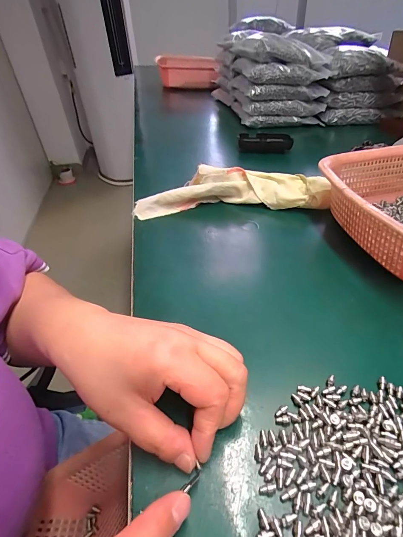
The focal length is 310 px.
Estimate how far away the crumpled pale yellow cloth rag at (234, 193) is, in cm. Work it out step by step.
Endpoints: (135, 202), (331, 189)
True span ≈ 28.6 cm
Span in pixels = sqrt((331 - 135)^2 + (202 - 189)^2) = 196 px
Depth = focal length * true span / span in pixels = 310 * 28.6 / 196 = 45.2 cm
